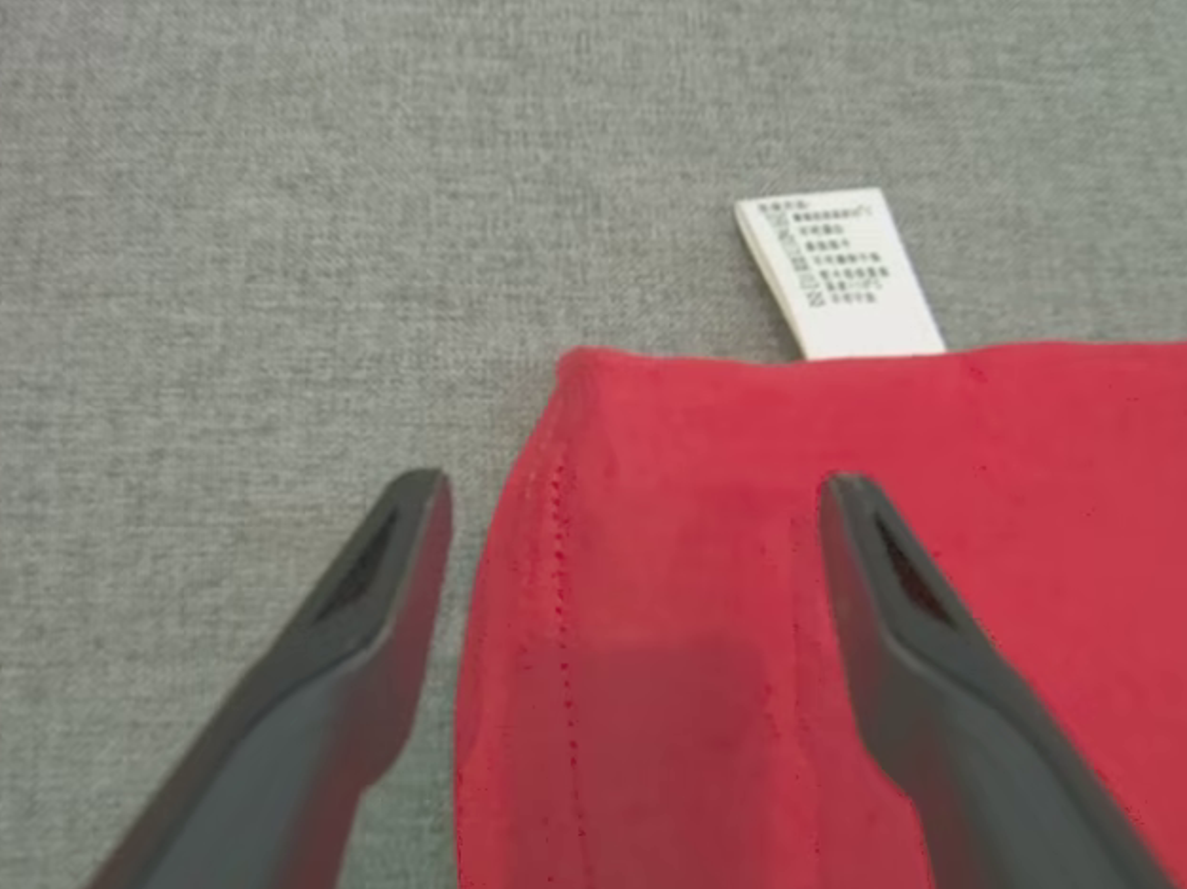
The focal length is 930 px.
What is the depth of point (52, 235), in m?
0.138
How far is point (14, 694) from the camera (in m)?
0.122
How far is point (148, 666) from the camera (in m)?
0.124
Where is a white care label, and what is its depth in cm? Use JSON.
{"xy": [840, 273], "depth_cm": 14.3}
